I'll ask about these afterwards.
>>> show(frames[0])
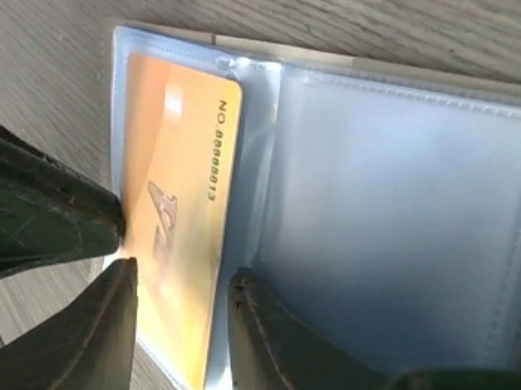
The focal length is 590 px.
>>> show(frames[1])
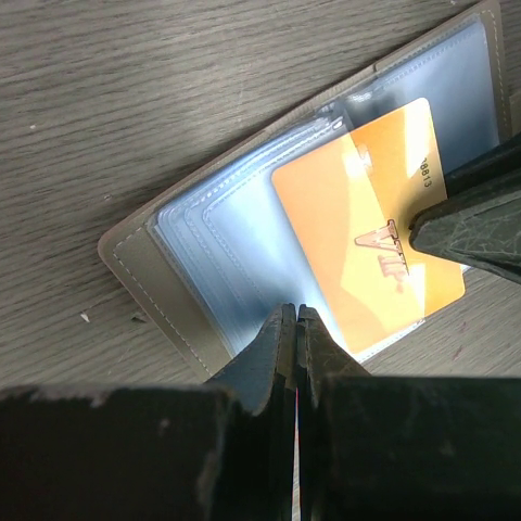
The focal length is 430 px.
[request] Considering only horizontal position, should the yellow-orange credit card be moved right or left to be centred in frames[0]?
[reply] right
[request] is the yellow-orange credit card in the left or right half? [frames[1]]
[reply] right
